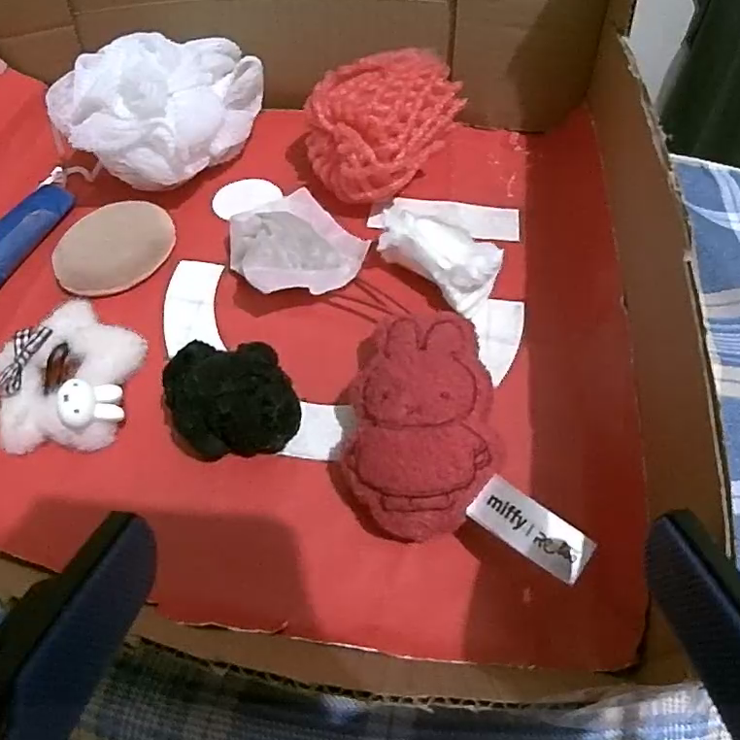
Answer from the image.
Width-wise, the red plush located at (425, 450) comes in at 1.5 in.
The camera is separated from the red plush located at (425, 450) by 6.1 in.
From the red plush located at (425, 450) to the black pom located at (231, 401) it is 2.2 in.
